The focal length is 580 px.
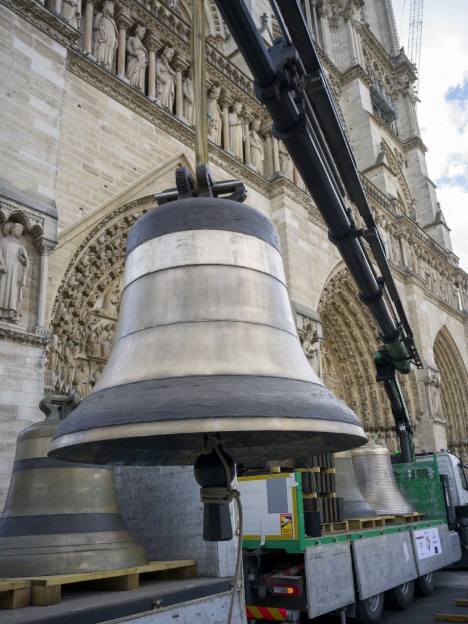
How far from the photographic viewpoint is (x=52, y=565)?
289 centimetres

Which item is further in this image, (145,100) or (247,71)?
(247,71)

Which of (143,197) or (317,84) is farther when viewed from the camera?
(143,197)

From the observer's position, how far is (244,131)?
14.8 metres

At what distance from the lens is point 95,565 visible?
2.96 m

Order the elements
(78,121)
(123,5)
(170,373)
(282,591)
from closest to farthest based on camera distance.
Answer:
(170,373) < (282,591) < (78,121) < (123,5)

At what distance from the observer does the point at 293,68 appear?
3.89 m

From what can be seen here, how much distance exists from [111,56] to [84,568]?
33.9ft

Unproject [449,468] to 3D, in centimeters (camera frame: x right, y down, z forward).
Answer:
(423, 306, 1140)

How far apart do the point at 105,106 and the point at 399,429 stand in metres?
8.40

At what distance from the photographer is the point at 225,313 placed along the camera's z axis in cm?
209

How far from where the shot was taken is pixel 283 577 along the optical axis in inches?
213

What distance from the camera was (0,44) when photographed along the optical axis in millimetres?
8549

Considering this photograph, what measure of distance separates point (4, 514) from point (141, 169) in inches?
335

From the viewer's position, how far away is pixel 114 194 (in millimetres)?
10079

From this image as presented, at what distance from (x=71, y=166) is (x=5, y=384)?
408 cm

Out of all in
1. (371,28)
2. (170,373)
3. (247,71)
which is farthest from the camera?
(371,28)

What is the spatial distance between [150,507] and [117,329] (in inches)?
82.6

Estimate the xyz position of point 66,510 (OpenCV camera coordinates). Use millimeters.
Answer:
(-911, 1078, 3196)

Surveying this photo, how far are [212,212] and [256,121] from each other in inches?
545

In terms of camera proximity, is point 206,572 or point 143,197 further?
point 143,197

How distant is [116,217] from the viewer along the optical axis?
10.1 m

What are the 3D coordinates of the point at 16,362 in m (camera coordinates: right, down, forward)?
(-2.66, 0.62, 7.17)
